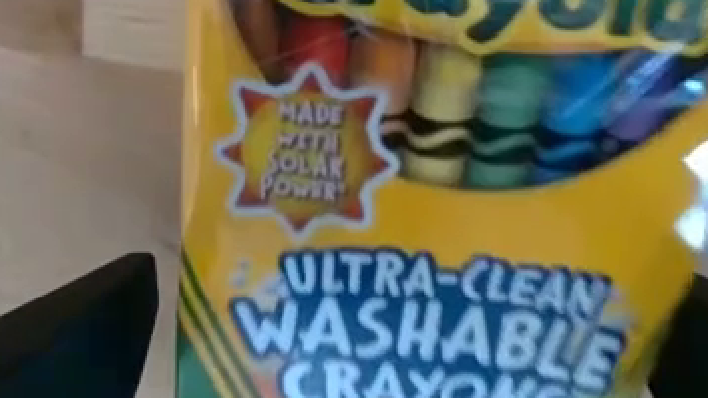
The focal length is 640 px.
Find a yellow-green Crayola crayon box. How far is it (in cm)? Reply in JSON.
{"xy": [480, 60], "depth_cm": 7.4}
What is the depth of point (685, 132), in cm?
7.8
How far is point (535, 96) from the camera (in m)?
0.075
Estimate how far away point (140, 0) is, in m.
0.102
